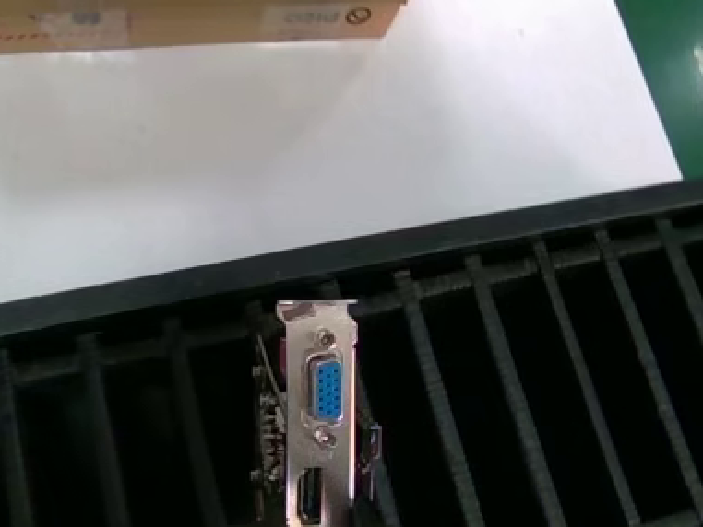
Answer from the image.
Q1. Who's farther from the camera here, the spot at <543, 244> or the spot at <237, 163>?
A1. the spot at <237, 163>

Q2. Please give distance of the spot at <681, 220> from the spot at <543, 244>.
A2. about 9 cm

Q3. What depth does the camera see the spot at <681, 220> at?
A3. about 41 cm

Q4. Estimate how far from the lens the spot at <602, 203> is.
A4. about 39 cm

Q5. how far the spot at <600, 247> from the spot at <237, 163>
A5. about 23 cm

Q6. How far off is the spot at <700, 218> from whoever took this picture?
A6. about 42 cm

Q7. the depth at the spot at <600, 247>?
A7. about 39 cm

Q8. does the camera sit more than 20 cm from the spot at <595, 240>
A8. yes

